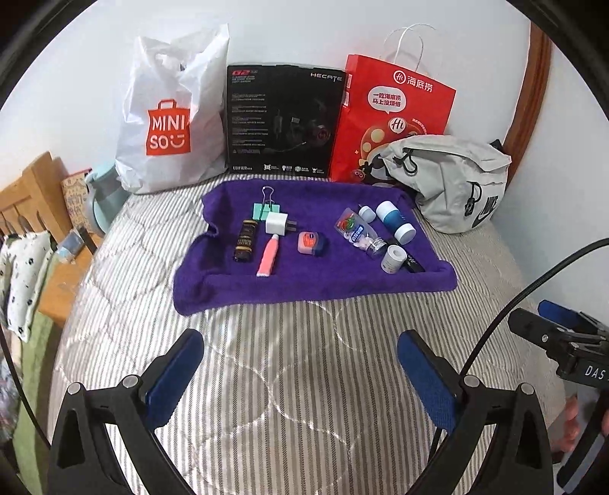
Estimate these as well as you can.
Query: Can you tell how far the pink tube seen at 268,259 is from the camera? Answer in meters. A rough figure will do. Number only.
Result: 0.30
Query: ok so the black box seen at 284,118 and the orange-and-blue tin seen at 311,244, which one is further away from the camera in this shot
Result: black box
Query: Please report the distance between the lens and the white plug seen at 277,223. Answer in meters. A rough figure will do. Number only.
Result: 0.33
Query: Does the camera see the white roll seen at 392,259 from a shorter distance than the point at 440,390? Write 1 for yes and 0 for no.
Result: 0
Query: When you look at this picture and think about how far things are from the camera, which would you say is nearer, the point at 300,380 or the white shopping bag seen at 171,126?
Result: point at 300,380
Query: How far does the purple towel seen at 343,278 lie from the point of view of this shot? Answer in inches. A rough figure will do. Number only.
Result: 11
